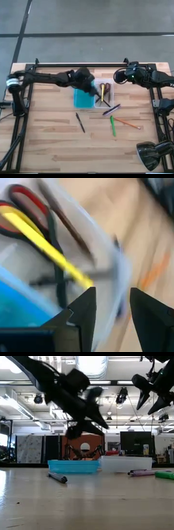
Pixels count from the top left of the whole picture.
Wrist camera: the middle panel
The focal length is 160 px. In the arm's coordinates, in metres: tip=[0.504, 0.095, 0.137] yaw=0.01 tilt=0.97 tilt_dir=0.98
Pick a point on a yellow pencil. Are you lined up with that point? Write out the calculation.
Yellow pencil: pixel (47, 250)
Spot straight below the gripper: (47, 311)
Gap right in the picture ≈ -0.021 m
Gap up in the picture ≈ 0.062 m
Picture right, in the arm's axes = (cos(yaw), sin(yaw)) = (cos(0.01), sin(0.01)) = (1.000, 0.010)
Picture up, in the arm's axes = (-sin(yaw), cos(yaw)) = (-0.010, 1.000)
Move = gap right × picture right + gap up × picture up = -0.021 × (1.000, 0.010) + 0.062 × (-0.010, 1.000) = (-0.022, 0.062) m
Target = tip + move = (0.504, 0.095) + (-0.022, 0.062) = (0.482, 0.157) m
Length of the move = √((-0.022)² + 0.062²) = 0.066 m
Lined up (within 0.02 m)? 0.066 ≥ 0.02, so no
